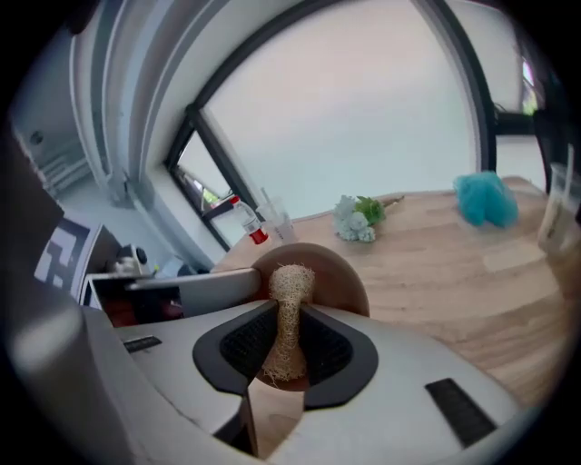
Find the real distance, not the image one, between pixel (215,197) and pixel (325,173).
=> 142.2 centimeters
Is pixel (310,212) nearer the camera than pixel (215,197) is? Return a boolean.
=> True
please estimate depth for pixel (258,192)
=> 105.7 centimeters
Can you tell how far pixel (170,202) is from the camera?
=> 119.7 centimeters
